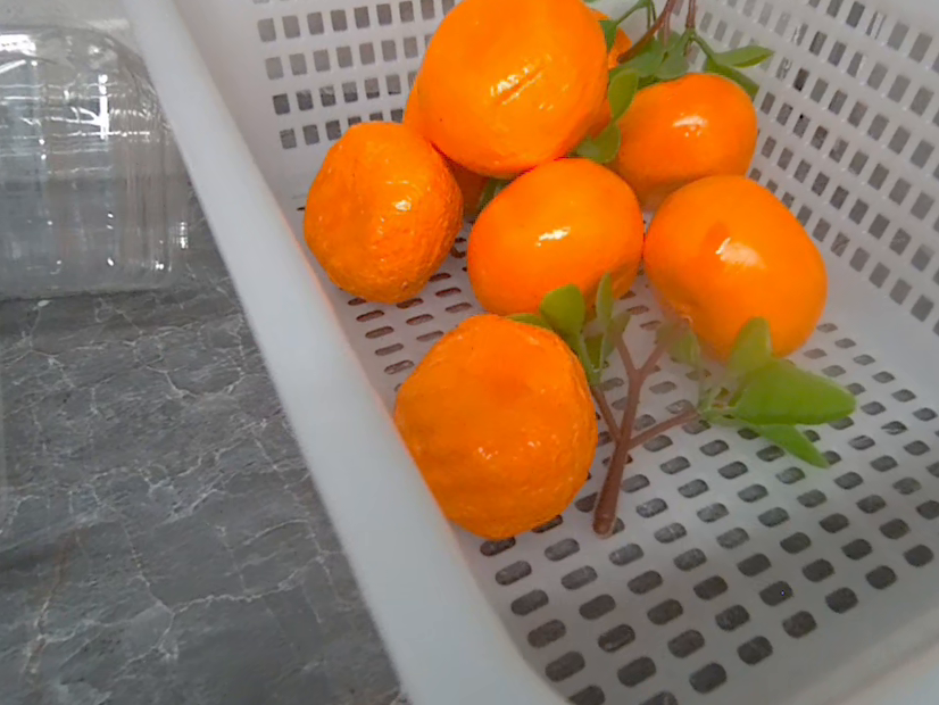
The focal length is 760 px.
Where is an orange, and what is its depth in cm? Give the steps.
Location: (496, 422)
Endpoints: (453, 331), (553, 517)
Span in the image = sqrt((553 - 453)^2 + (517 - 331)^2) = 211 px
Physical span: about 5.3 cm
Distance = focal length * physical span / span in the image = 760 * 5.3 / 211 = 19.1 cm
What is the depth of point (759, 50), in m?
0.33
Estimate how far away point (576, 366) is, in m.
0.20
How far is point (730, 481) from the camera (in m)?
0.24
